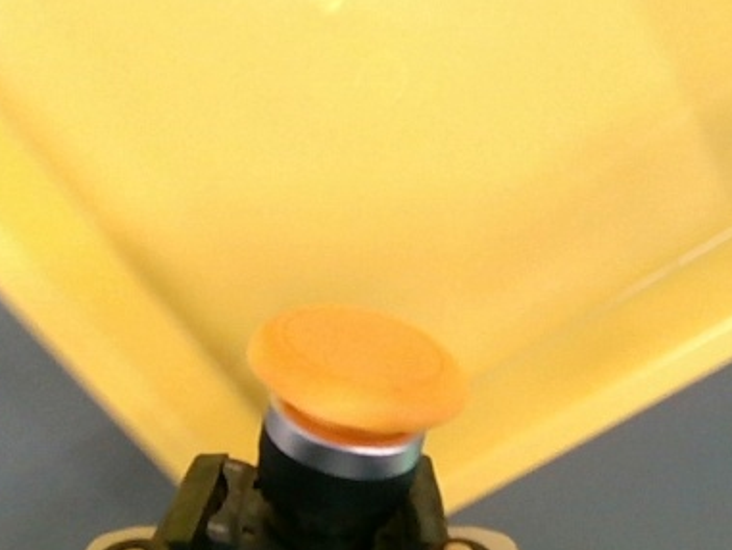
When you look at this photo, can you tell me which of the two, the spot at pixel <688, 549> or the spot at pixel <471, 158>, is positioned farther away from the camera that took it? spot at pixel <688, 549>
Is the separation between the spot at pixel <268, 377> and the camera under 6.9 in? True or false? True.
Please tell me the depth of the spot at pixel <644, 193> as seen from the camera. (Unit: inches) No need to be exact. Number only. 10
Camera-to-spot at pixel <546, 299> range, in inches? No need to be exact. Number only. 11
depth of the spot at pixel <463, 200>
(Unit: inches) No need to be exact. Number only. 10
